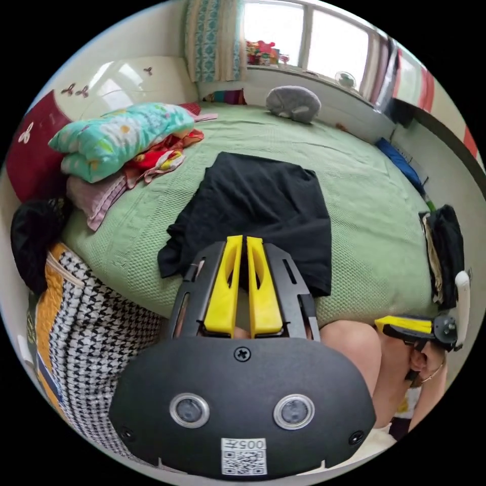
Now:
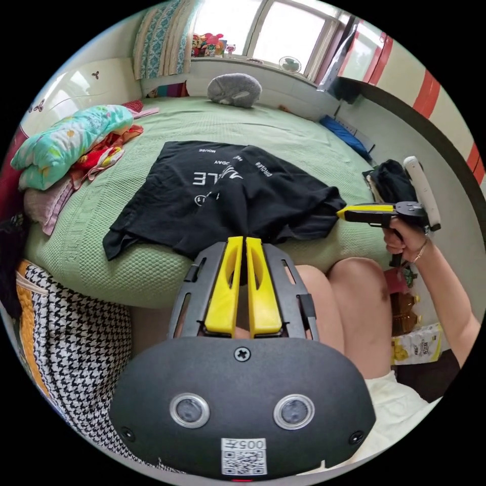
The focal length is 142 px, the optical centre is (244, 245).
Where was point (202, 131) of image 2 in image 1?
[268, 147]
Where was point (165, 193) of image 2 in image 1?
[233, 218]
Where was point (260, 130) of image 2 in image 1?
[325, 154]
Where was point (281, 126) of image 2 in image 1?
[343, 150]
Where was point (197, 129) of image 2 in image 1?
[262, 144]
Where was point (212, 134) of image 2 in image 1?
[279, 153]
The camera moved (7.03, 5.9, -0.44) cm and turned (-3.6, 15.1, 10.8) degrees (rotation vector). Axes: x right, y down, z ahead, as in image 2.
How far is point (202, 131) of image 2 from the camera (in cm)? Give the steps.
In image 1: (268, 147)
Lens distortion: too large to triangulate
Depth by eye ~ 49.1 cm
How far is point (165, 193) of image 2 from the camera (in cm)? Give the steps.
In image 1: (233, 218)
Lens distortion: too large to triangulate
Depth by eye ~ 29.5 cm
